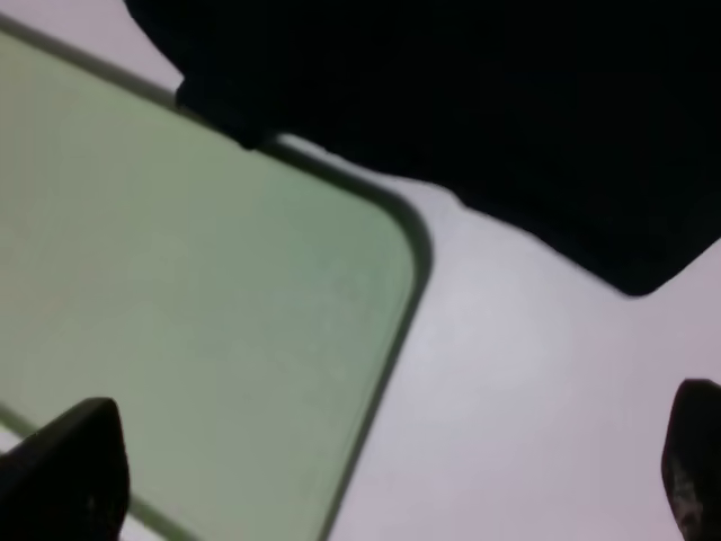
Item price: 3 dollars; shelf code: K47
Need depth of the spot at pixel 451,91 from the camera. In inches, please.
12.1 in
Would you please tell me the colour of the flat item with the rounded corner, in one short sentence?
It is pale green.
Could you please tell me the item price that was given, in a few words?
3 dollars
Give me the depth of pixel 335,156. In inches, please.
13.7 in
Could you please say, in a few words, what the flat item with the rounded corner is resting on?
On a pale, smooth surface
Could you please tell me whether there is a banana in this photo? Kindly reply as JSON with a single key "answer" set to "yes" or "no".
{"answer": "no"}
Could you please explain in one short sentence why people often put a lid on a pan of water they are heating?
A lid keeps the heat in, so the water boils sooner.
